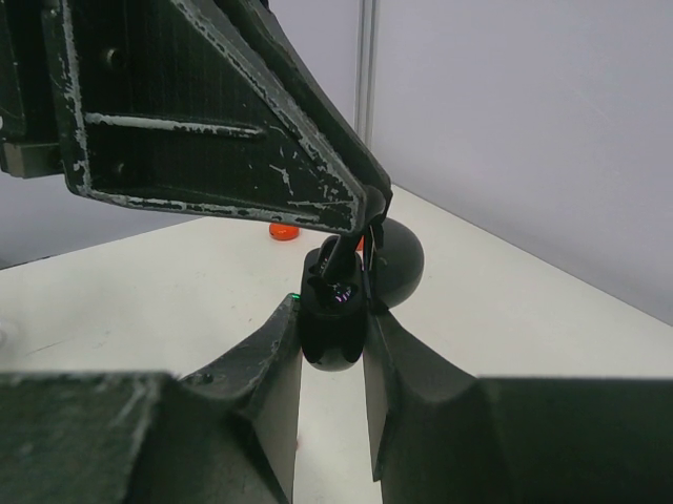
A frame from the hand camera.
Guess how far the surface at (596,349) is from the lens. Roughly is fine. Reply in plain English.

About 468 mm.

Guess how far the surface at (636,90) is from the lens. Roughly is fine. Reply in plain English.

About 483 mm.

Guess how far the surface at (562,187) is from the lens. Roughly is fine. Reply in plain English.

About 591 mm.

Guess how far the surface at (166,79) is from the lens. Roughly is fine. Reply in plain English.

About 111 mm.

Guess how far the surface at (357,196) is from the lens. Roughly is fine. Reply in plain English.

About 107 mm.

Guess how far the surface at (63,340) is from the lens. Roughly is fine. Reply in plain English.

About 461 mm.

